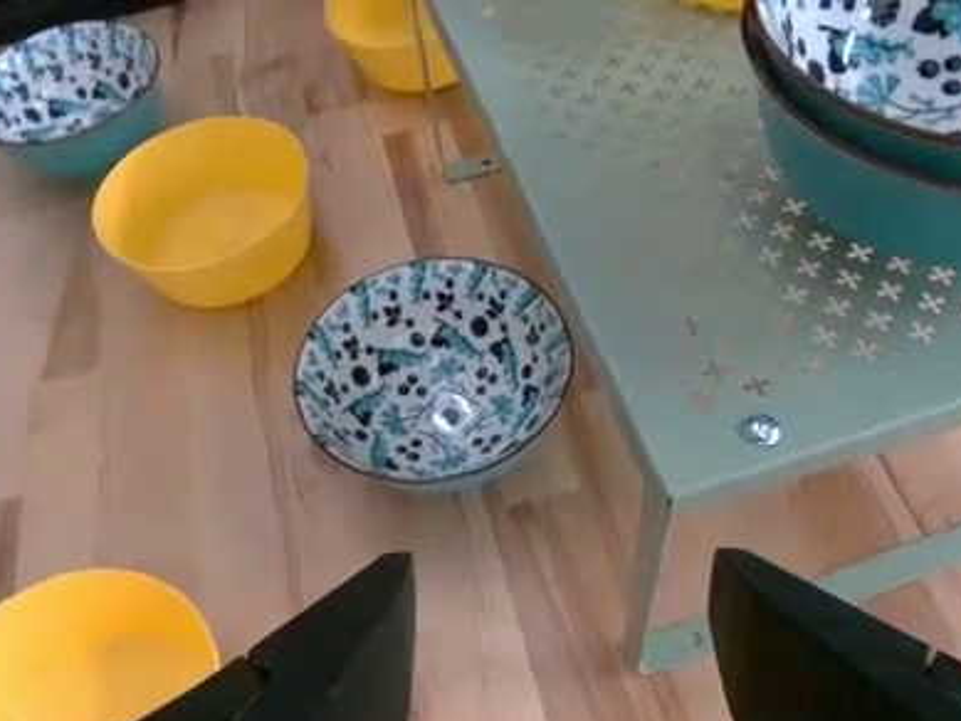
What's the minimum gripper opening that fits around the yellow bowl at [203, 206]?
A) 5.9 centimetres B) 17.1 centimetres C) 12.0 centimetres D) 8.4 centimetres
C)
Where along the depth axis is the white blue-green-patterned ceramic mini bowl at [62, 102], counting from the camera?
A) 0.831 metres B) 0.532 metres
B)
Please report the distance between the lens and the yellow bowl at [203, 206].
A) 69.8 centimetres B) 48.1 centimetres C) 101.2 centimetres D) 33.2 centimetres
B)
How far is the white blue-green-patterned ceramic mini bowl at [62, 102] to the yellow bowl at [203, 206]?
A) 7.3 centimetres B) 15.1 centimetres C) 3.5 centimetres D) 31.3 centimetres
B)
